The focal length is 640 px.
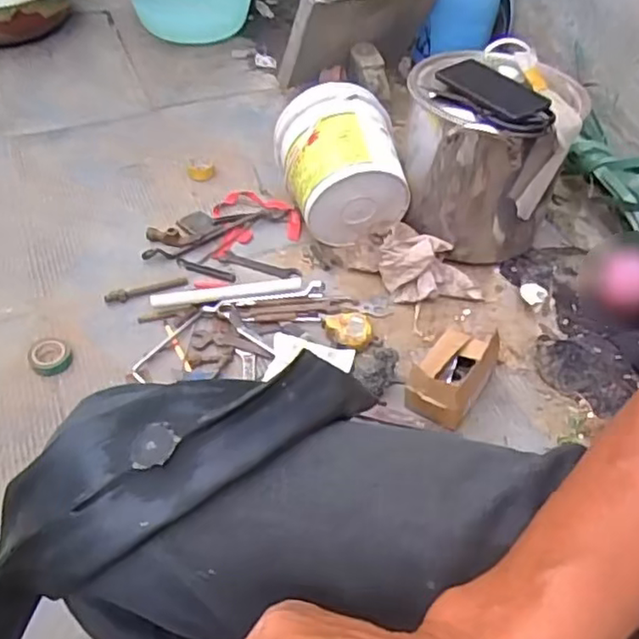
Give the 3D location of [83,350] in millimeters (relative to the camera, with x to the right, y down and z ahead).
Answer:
(-339, 44, 913)

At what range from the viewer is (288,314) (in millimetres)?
974

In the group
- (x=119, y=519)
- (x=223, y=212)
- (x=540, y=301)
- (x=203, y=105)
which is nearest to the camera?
(x=119, y=519)

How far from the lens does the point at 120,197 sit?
114.1 centimetres

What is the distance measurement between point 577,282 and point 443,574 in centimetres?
84.1

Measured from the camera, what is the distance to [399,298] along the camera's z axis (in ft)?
3.324

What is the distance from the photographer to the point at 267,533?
0.280 metres

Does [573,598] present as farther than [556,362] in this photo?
No

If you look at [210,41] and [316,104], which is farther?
[210,41]

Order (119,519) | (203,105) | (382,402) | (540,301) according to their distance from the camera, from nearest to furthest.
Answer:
(119,519)
(382,402)
(540,301)
(203,105)

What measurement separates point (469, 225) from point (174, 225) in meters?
0.514

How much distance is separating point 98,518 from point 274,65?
4.572ft

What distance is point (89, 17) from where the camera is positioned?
1474 millimetres

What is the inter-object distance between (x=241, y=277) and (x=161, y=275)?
0.414 feet

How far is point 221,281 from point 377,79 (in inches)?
23.65

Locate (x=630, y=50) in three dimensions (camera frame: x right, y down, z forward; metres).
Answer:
(0.540, -0.468, 1.112)

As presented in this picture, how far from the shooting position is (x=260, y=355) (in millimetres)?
933

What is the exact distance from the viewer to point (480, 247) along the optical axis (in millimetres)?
1097

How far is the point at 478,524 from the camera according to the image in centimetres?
29.9

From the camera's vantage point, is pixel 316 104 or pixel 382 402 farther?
pixel 316 104

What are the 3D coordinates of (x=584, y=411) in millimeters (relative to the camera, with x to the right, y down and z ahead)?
(369, 129, 889)

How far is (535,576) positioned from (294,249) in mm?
873

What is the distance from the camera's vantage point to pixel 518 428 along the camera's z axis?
0.873 metres
